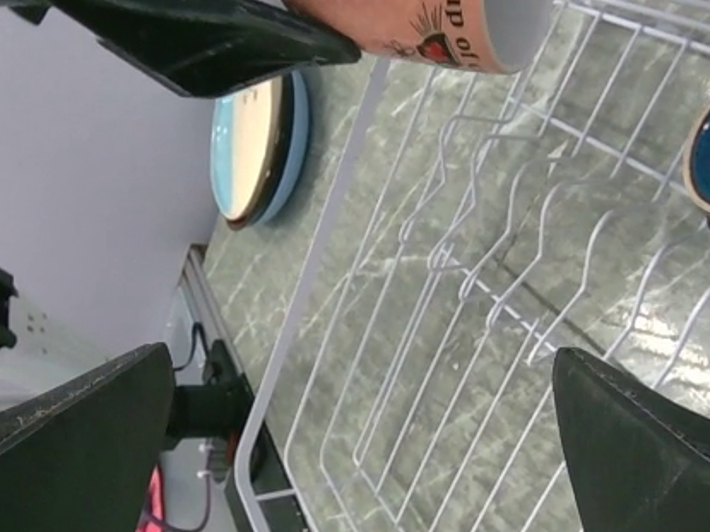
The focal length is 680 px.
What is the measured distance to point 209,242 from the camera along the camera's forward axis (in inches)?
40.01

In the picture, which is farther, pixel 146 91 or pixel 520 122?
pixel 146 91

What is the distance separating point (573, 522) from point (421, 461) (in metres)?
0.144

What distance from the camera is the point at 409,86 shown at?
0.566 metres

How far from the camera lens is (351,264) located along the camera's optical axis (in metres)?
0.619

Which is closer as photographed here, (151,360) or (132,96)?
(151,360)

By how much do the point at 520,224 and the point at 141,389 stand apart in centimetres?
34.4

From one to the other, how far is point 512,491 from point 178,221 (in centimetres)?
69.0

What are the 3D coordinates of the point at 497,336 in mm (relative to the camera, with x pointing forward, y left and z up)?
(448, -95, -47)

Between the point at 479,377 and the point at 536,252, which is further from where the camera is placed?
the point at 479,377

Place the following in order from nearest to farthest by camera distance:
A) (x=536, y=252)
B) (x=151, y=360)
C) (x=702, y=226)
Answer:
(x=151, y=360), (x=702, y=226), (x=536, y=252)

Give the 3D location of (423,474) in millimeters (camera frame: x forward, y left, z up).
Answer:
(498, -51, -156)

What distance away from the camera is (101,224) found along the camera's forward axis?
3.073 feet

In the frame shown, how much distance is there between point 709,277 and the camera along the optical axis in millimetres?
325

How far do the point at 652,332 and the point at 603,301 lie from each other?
0.037 metres

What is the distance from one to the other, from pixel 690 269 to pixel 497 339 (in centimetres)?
14.4

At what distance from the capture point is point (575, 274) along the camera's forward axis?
15.60 inches

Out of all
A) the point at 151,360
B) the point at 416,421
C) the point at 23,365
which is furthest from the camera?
the point at 23,365

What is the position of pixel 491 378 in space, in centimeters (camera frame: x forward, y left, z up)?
(44.8, -9.2, -7.6)

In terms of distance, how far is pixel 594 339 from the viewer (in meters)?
0.380

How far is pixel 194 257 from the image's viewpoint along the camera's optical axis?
0.997 metres

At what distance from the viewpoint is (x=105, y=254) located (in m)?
0.962

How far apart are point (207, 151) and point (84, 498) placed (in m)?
0.860
